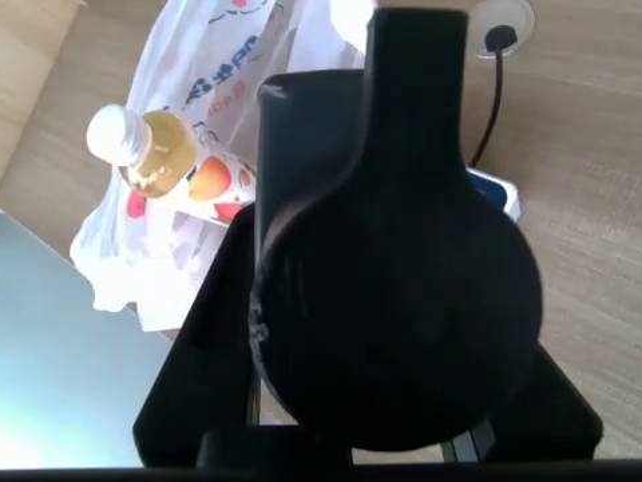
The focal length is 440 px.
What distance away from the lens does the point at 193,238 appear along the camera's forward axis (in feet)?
1.41

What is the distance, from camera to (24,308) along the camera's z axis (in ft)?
5.17

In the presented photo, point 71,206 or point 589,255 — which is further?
point 71,206

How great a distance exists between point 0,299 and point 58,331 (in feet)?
1.23

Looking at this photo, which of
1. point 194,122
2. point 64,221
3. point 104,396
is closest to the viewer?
point 194,122

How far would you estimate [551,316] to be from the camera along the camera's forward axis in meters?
0.33

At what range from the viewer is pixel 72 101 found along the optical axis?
58.4 centimetres

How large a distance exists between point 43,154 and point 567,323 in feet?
2.13

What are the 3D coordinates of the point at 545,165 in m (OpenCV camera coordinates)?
(0.175, -0.059, 0.352)

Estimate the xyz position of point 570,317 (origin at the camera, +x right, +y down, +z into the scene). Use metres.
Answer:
(0.179, 0.055, 0.325)

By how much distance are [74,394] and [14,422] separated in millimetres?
298

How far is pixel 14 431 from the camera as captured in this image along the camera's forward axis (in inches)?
57.18

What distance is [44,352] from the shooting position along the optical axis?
148.7cm

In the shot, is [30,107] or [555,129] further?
[30,107]

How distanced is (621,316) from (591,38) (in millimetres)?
219

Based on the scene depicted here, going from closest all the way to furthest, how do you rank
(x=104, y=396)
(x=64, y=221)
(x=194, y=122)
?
(x=194, y=122) → (x=64, y=221) → (x=104, y=396)

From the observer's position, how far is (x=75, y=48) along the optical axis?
1.997 feet

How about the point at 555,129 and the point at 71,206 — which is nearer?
the point at 555,129

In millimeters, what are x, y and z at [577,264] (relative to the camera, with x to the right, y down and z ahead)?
(187, 17, 330)

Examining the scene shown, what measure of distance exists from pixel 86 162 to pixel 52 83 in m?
0.17

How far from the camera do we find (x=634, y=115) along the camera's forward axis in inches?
13.27

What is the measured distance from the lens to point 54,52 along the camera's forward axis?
2.032 feet

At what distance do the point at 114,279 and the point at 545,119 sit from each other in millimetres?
371
